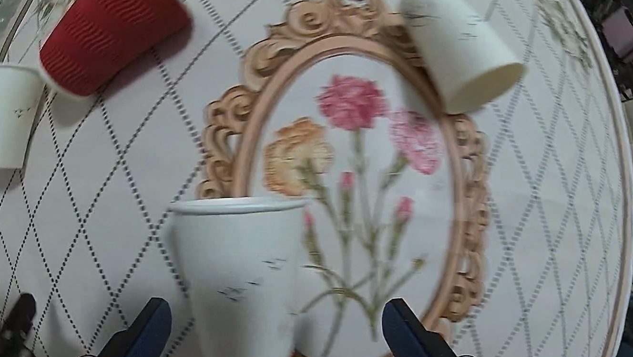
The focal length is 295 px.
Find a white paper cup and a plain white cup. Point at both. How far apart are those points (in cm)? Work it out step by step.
White paper cup: at (243, 279), depth ≈ 12.6 cm
Plain white cup: at (458, 44), depth ≈ 13.3 cm
Difference across the image ≈ 18.7 cm
Depth difference = 13.3 - 12.6 = 0.7 cm
Straight-line distance = √(difference across the image² + depth difference²) = √(18.7² + 0.7²) = 18.7 cm
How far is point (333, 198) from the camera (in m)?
0.192
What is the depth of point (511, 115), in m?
0.187
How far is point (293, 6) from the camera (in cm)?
19.5
